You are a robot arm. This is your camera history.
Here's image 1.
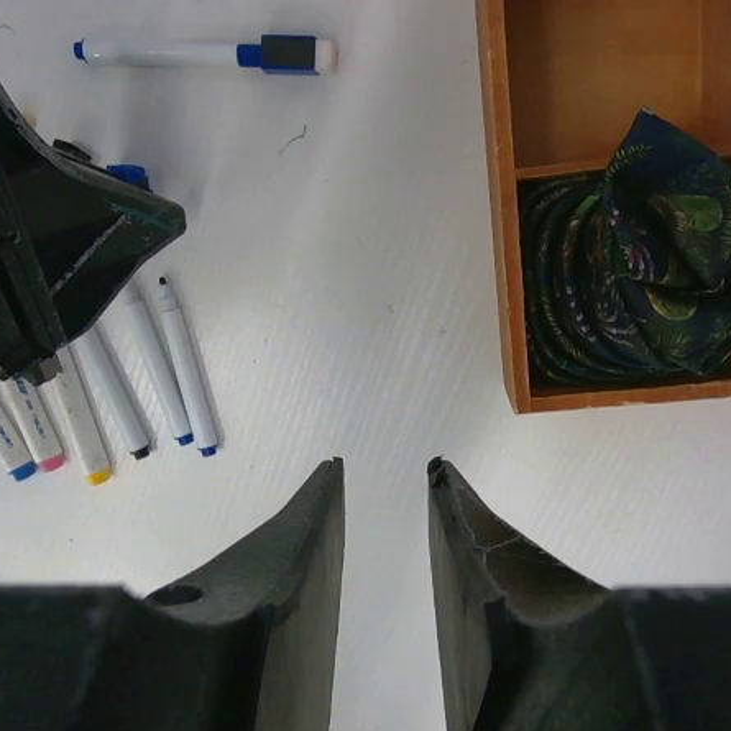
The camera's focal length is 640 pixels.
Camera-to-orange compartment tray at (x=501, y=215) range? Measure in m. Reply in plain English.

Around 0.234m.

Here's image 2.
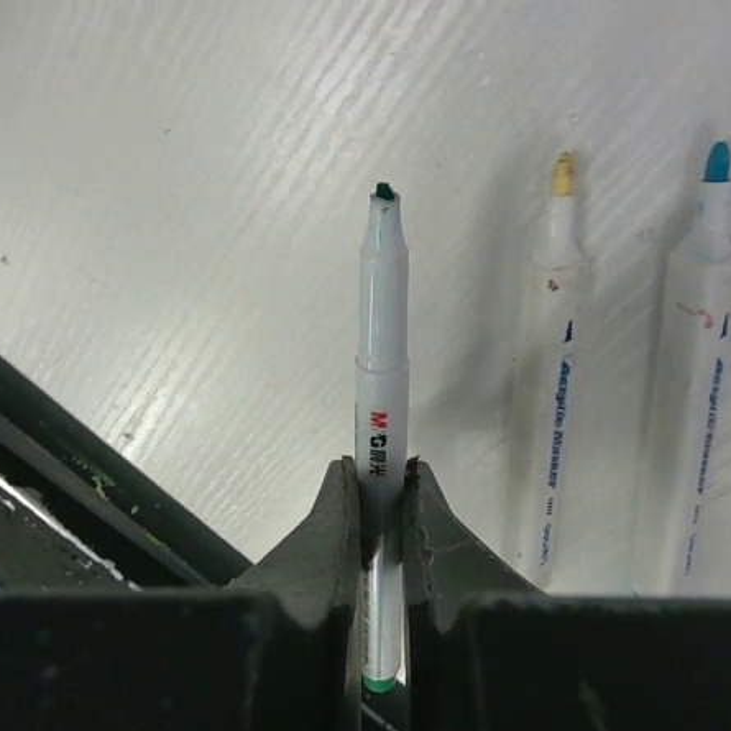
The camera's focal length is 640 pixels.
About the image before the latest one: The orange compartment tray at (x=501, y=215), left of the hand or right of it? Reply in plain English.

My answer: right.

